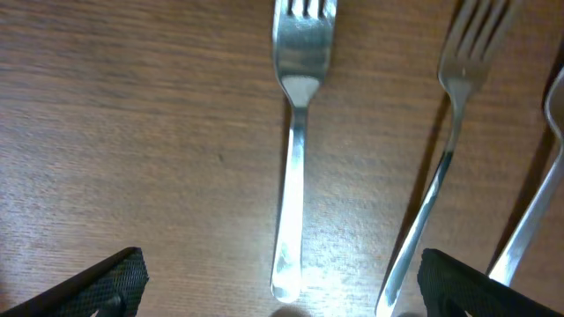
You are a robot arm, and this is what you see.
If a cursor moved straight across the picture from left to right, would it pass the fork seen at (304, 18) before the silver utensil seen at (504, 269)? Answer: yes
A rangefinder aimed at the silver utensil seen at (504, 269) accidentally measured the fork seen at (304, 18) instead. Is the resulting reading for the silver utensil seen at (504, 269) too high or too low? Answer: too low
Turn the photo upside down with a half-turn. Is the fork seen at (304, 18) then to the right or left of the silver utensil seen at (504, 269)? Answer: right
